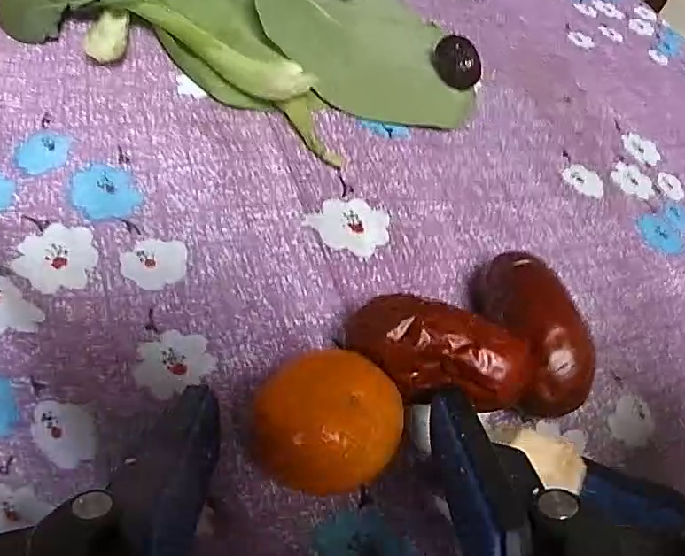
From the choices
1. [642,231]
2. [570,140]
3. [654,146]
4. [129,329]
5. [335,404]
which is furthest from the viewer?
[654,146]

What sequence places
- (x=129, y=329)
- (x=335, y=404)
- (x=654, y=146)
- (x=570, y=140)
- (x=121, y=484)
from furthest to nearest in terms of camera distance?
(x=654, y=146) > (x=570, y=140) > (x=129, y=329) > (x=335, y=404) > (x=121, y=484)

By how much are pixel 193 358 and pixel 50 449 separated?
4.3 centimetres

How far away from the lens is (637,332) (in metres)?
0.178

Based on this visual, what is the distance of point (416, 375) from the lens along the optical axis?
0.124 meters

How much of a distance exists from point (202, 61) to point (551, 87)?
0.575 feet

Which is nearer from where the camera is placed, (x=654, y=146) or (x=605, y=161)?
(x=605, y=161)

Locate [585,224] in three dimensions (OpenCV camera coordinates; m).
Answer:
(0.097, -0.021, 0.201)

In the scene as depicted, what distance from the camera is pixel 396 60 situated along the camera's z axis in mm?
224

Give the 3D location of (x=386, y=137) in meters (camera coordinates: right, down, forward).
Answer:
(0.016, -0.051, 0.195)

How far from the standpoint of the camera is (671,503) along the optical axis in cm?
11.0

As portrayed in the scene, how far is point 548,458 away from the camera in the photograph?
0.117m

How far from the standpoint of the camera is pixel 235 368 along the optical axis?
134mm

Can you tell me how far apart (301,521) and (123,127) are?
13.3 centimetres

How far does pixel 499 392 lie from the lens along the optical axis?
4.91 inches

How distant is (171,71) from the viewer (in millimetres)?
187

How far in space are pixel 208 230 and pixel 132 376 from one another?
4.9 cm

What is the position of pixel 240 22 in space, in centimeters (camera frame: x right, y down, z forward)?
(-4.0, -10.1, 19.5)

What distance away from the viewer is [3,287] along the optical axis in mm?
125

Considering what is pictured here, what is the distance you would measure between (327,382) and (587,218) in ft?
0.477

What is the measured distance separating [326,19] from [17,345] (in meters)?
0.185

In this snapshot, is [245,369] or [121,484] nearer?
[121,484]

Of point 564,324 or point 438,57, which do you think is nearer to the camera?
point 564,324
